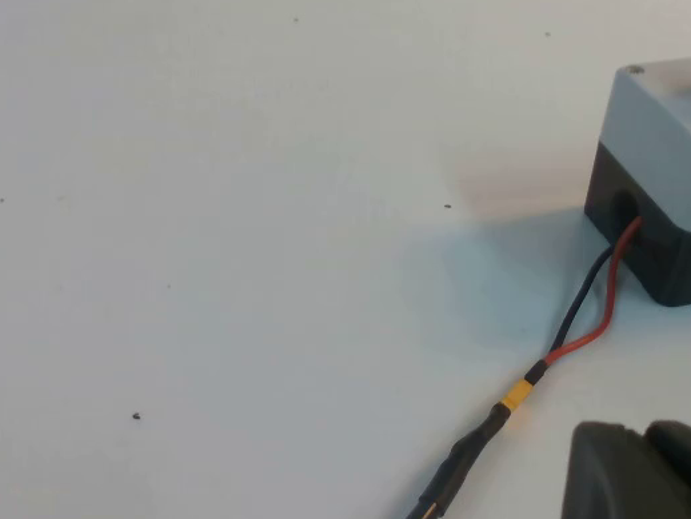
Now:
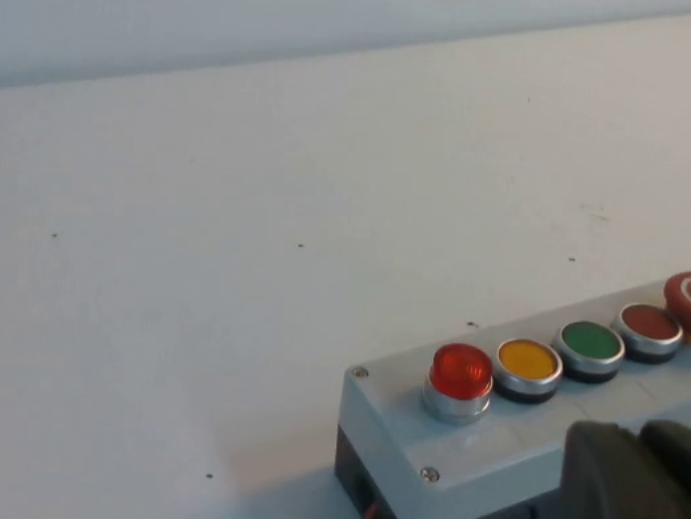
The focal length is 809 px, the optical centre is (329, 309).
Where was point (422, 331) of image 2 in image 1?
hidden
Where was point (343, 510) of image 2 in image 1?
[592, 242]
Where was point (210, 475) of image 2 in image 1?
[447, 206]
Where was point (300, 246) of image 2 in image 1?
[547, 33]
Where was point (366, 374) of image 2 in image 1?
[641, 71]
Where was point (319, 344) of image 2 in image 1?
[567, 111]
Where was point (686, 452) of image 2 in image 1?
on the gripper
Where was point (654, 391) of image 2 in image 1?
out of view
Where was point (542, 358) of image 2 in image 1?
out of view
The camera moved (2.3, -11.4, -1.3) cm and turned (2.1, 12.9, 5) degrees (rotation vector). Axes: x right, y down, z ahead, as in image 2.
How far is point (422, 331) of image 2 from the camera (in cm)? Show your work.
Match in image 1: hidden, so can't triangulate
Depth by eye ≈ 47.1 cm
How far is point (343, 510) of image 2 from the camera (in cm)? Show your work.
Match in image 1: (592, 242)
Lens distortion: small
With the camera's turn undone = (592, 242) rotated by (-2.1, -12.9, -5) degrees = (396, 260)
Shift in y = 260 - 510 = -250 px
Pixels from centre = 260 - 309 = -49 px
Depth = (focal length · move down - pixels from centre · move ahead) / shift = (809 · (-11.4) - (-49) · (-1.3)) / (-250) = (-9222.6 - 63.7) / (-250) = -9286.3 / (-250) = 37.1 cm
